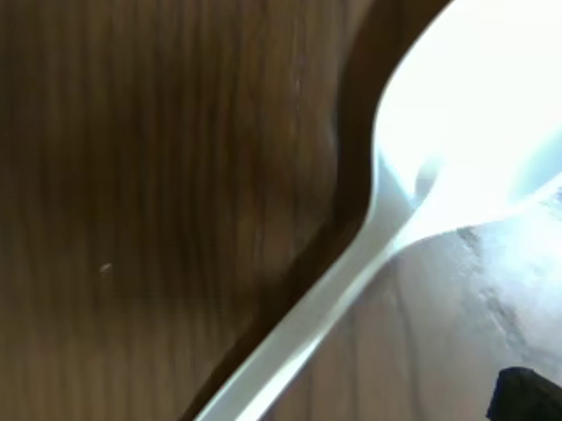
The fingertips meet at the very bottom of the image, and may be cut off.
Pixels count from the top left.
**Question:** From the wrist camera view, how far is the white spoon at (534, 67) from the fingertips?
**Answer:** About 8.0 centimetres.

